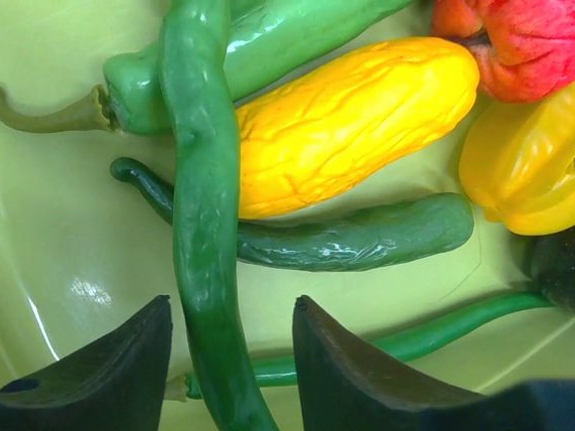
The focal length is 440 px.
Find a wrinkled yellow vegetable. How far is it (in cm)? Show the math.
Pixel: (379, 103)
Edge pixels: (321, 65), (373, 171)
Span in the image = √((373 - 321)² + (171 - 65)²) = 118 px
Actual span ≈ 4.5 cm
Distance from the camera = focal length × actual span / span in the image = 440 × 4.5 / 118 = 16.8 cm
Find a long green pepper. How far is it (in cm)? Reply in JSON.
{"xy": [195, 27], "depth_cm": 14.0}
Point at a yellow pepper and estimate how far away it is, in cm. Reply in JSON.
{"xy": [551, 151], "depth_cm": 17.5}
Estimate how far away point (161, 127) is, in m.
0.164
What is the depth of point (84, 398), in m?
0.065
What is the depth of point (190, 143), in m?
0.142
